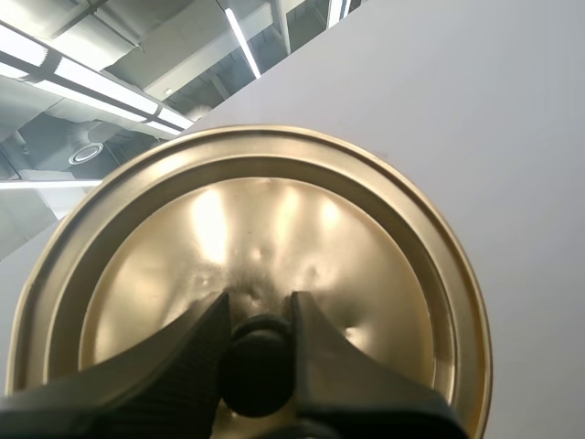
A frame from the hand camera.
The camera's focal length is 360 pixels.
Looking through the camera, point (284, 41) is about 2.993 metres away.
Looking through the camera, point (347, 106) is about 0.482 metres away.
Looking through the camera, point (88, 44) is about 1.891 metres away.
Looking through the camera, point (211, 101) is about 2.991 metres away.
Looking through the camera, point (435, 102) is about 0.459 metres away.
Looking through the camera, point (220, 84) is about 2.991 metres away.
